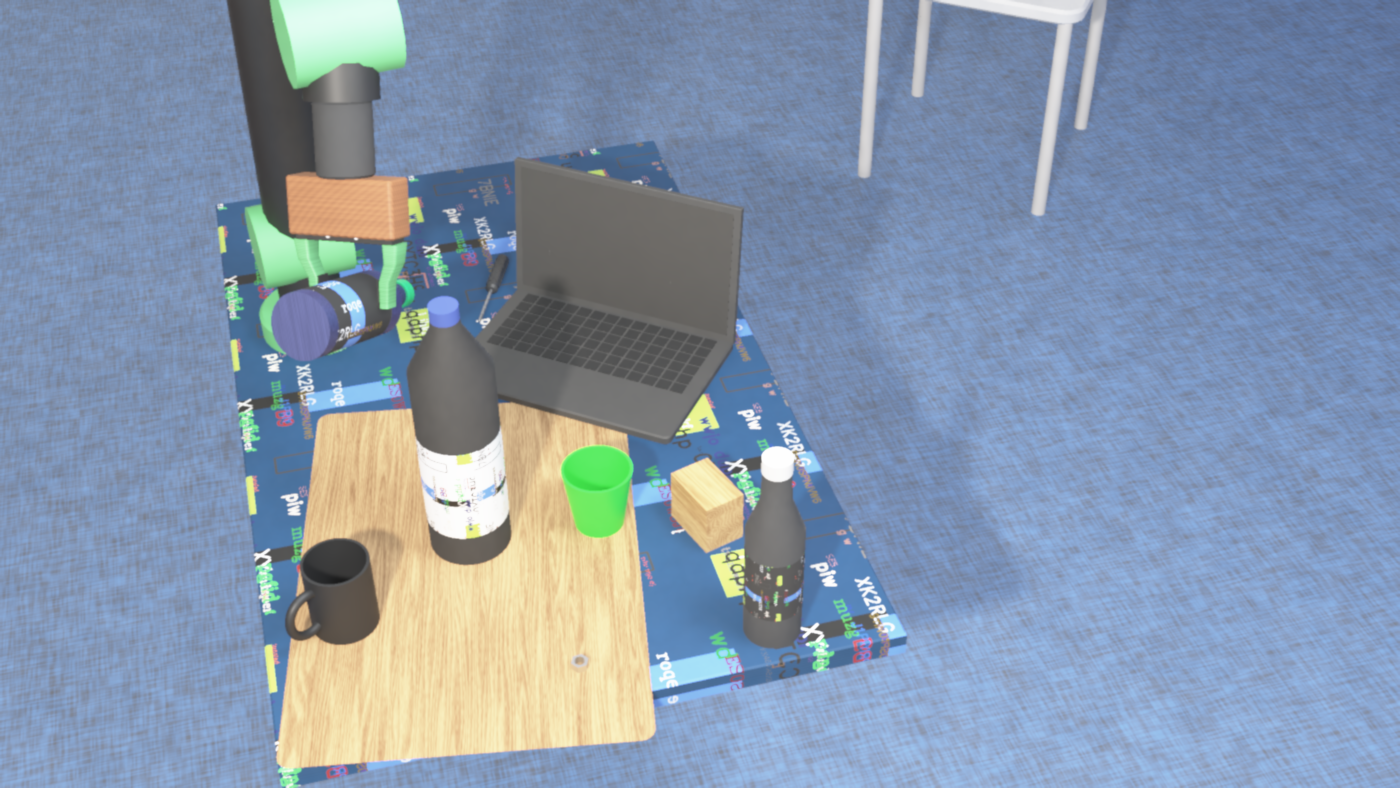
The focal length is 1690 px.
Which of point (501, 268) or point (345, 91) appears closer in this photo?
point (345, 91)

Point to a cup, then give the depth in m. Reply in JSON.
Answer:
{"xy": [597, 488], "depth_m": 1.861}

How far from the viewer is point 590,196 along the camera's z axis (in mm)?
2062

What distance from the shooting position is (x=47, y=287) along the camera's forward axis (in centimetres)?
330.1

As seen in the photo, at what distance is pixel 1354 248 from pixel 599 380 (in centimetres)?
200.1

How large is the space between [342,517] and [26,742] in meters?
0.884

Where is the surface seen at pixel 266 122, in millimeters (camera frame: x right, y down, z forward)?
(-480, -301, 1868)

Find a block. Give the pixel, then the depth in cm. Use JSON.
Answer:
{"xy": [707, 505], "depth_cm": 178.4}

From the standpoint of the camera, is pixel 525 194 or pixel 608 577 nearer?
pixel 608 577

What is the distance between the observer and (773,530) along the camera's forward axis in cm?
161.5

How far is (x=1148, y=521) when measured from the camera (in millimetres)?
2776

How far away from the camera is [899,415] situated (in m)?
2.990

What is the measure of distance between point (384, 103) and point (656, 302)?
6.440 feet

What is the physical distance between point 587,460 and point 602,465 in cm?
1.8

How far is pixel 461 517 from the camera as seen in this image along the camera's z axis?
5.768 feet

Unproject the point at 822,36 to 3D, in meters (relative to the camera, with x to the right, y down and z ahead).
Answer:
(0.299, -0.872, 4.112)

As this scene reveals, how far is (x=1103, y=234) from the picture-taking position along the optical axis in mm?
3435

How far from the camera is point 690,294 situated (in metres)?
2.075

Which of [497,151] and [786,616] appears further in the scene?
[497,151]
